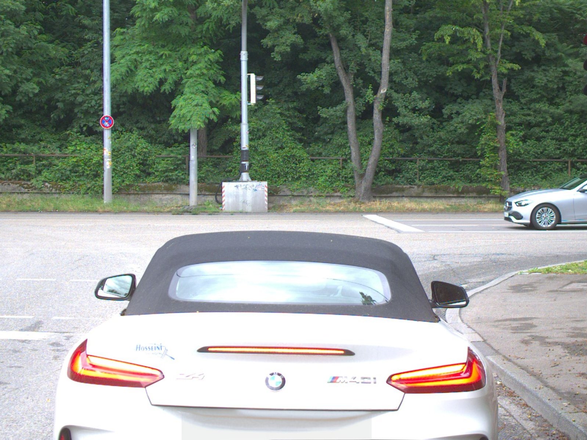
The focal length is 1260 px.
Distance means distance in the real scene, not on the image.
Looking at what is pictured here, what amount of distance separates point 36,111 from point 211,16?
25.9 feet

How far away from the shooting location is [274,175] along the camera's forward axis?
41.0 metres

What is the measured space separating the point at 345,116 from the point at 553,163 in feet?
23.6

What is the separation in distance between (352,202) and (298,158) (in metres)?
2.34

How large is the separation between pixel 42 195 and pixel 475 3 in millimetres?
15319

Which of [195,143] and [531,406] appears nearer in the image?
[531,406]

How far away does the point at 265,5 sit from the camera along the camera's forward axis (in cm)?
4452

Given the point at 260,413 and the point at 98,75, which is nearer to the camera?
the point at 260,413

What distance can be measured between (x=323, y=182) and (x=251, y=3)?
6.22 meters

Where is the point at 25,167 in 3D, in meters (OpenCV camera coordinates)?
(-8.78, -1.72, 41.26)

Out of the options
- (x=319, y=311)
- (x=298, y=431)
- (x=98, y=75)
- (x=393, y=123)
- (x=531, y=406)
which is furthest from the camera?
(x=98, y=75)

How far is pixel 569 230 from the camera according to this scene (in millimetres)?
30268

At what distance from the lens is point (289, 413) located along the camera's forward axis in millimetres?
4619

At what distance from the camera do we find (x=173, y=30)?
43.8m

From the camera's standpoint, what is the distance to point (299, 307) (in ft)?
17.4

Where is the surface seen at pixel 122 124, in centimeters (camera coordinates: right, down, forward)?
(-536, -299, 3955)

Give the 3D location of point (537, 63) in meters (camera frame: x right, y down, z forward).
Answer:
(8.75, -5.57, 44.93)

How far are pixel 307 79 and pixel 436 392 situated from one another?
39.5m

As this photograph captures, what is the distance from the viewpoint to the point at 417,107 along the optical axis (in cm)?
4037

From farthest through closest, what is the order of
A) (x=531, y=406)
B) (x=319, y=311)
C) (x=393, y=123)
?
1. (x=393, y=123)
2. (x=531, y=406)
3. (x=319, y=311)

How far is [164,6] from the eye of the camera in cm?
3955

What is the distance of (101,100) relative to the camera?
4214cm
